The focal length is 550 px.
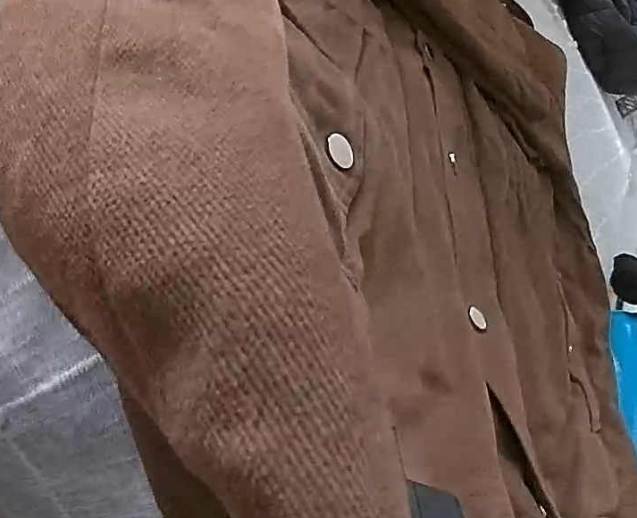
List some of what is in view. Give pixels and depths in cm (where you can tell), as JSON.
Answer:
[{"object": "brown jacket", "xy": [305, 189]}, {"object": "blue suitcase", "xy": [635, 386], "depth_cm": 74.9}]

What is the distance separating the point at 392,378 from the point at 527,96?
0.371 meters

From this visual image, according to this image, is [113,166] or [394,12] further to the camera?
[394,12]

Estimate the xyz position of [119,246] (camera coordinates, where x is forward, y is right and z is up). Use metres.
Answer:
(0.080, -0.030, 0.002)

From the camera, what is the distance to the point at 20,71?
9.4cm

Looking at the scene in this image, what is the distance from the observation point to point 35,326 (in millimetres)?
142

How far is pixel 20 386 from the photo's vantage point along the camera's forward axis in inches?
5.51

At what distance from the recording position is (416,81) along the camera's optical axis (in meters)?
0.341

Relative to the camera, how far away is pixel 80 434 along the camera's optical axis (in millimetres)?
144

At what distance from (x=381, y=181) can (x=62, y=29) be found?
17.2 centimetres

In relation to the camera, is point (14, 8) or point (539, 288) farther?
point (539, 288)

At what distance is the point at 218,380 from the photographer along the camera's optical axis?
0.242 ft

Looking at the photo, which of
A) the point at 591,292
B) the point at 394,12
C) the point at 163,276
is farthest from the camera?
the point at 591,292

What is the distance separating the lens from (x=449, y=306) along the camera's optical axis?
265mm

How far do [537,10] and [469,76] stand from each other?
2.292 ft

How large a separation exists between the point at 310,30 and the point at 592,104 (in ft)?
3.454

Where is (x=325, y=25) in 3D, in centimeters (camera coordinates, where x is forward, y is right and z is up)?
(26.9, 0.3, 12.1)

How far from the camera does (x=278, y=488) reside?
6.8cm
